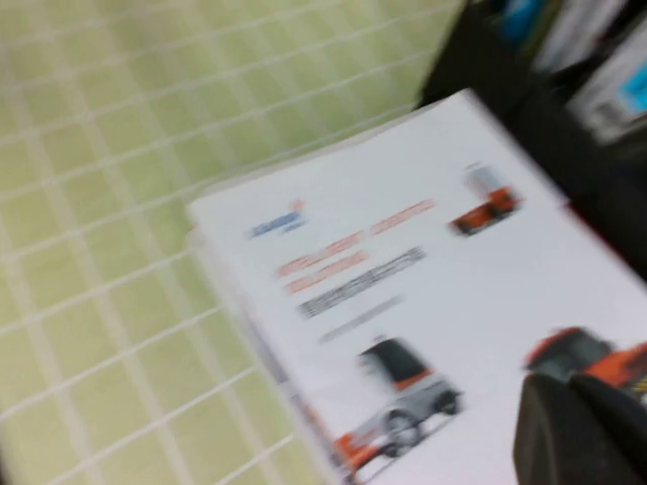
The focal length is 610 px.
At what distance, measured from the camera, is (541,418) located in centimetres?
9.7

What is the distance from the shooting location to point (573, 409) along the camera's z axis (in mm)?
96

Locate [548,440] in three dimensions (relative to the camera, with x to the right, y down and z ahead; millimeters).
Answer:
(34, 28, 90)

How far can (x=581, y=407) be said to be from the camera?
0.097 meters

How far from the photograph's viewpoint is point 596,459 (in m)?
0.082

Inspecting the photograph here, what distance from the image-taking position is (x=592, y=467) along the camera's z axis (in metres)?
0.080

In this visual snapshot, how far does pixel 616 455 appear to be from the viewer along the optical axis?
0.275 feet

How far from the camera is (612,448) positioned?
8.6 centimetres

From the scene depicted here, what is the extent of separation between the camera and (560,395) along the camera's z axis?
0.333 ft

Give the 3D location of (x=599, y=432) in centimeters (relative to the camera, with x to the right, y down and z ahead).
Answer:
(4.1, 2.7, 8.9)

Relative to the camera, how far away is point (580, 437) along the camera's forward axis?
8.7 cm

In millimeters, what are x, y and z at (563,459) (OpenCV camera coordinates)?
(33, 28, 82)
